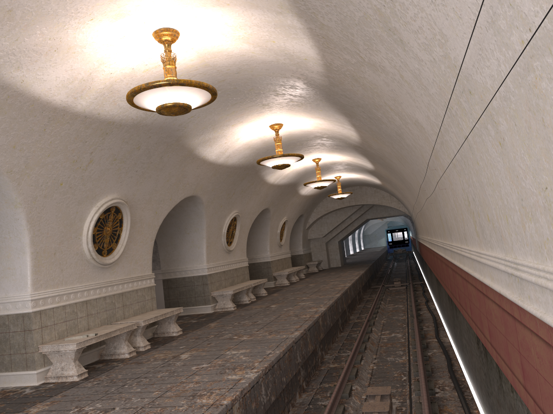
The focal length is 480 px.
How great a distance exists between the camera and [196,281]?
12364mm

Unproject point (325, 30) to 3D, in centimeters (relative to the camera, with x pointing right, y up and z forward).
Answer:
(45, 162, 440)

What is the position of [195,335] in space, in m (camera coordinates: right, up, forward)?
(-1.53, -2.41, 9.00)

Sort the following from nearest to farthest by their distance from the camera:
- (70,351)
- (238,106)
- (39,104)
1. (39,104)
2. (70,351)
3. (238,106)

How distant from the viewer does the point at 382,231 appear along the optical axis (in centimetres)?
6059

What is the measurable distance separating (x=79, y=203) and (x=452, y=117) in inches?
234

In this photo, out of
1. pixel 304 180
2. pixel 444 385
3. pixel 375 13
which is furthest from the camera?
pixel 304 180

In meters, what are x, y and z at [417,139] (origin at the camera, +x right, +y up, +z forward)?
(1.57, 0.75, 5.32)

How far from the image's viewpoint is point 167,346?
26.8 feet

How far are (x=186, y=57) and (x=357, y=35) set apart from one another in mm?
2953

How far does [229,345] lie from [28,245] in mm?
3295

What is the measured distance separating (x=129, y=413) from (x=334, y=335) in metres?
7.75

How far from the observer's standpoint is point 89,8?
467 cm

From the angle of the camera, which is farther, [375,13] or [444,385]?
[444,385]

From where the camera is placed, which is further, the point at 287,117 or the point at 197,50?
the point at 287,117

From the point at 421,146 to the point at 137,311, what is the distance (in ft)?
20.3

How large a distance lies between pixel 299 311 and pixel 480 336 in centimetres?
602

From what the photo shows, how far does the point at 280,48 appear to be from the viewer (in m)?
5.66

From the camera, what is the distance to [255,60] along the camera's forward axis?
6335mm

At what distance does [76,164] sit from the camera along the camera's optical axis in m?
6.89

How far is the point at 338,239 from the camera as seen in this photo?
2647cm

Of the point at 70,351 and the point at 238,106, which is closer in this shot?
the point at 70,351

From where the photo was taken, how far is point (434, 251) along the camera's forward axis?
1061 cm
